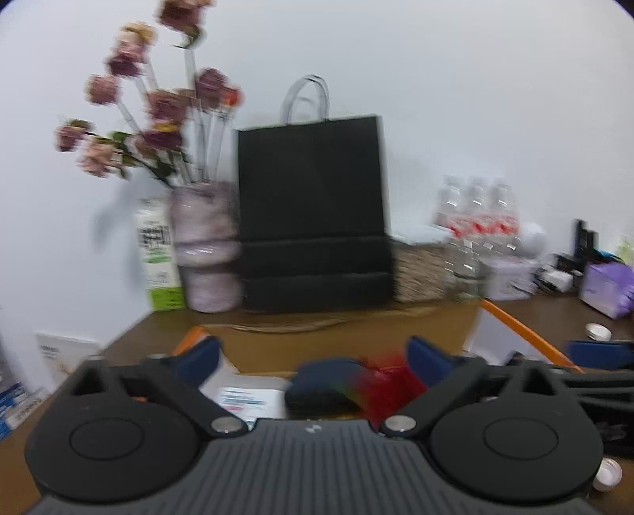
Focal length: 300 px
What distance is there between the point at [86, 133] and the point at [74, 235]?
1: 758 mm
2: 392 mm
2: 392 mm
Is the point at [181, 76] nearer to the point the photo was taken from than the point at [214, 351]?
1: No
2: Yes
1: No
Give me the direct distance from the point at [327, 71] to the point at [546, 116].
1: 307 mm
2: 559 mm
2: 559 mm
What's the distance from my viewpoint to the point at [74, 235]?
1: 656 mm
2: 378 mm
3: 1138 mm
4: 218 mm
1: 656 mm
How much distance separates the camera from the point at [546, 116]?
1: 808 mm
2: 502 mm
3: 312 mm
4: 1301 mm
2: 502 mm
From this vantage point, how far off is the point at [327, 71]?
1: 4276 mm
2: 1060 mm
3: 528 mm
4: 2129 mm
3: 528 mm
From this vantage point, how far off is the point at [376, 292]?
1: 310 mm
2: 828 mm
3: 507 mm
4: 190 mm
3: 507 mm
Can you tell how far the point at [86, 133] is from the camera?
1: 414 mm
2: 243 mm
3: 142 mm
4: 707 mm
1: 414 mm
